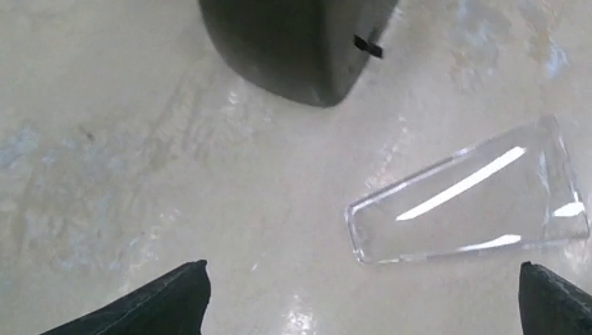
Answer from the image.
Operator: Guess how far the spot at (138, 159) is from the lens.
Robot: 0.357 m or so.
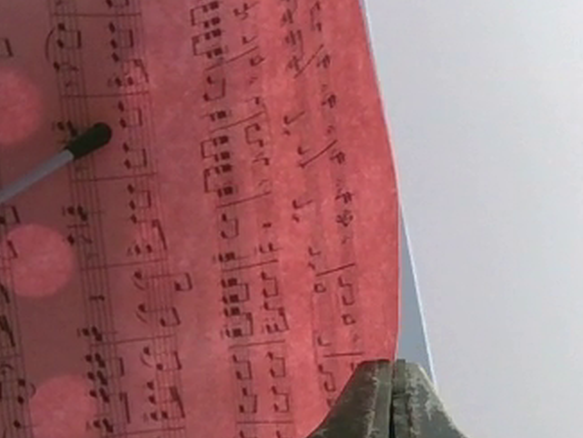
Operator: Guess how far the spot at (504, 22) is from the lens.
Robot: 0.752 m or so.
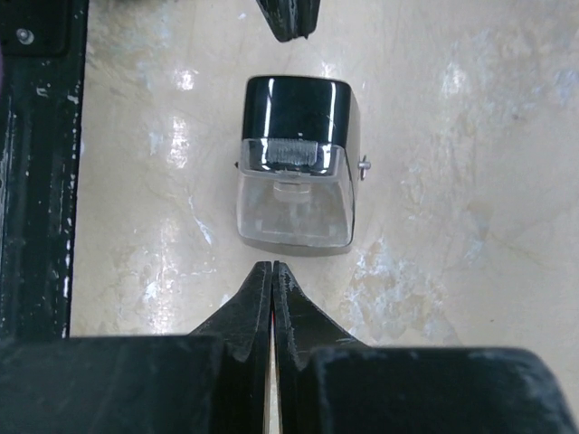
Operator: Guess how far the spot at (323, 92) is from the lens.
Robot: 0.141 m or so.
